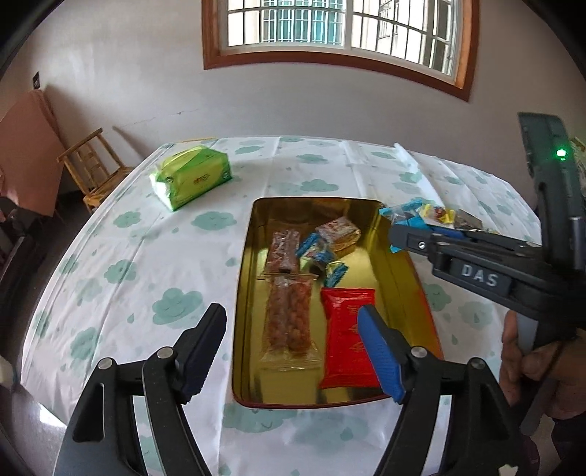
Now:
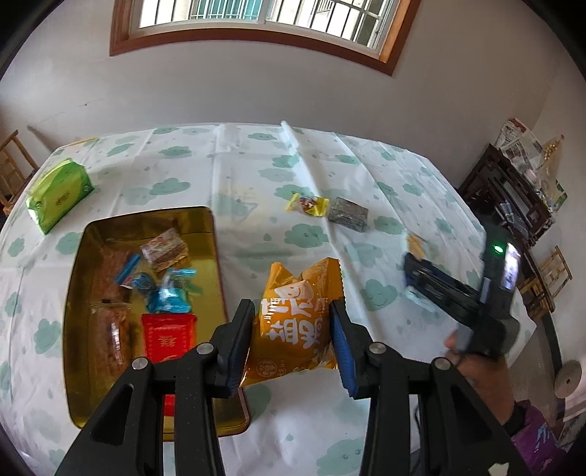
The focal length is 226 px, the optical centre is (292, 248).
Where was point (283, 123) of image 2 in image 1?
[396, 145]
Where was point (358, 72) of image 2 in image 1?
[439, 99]
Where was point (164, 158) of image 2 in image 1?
[302, 162]
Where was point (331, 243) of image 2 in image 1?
hidden
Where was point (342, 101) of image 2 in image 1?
[428, 128]
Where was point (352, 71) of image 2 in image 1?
[434, 98]
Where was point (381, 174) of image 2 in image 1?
[480, 195]
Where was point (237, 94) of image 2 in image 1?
[334, 117]
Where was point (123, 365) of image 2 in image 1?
[307, 333]
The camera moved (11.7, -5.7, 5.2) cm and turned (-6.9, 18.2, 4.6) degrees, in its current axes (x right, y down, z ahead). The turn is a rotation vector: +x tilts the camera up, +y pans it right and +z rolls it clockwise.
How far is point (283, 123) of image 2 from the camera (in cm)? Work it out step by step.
Same point in image 1: (396, 145)
Lens distortion: too large to triangulate
Depth: about 51.9 cm
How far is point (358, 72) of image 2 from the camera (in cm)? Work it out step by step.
Same point in image 1: (439, 99)
Lens distortion: too large to triangulate
Depth: about 92.7 cm
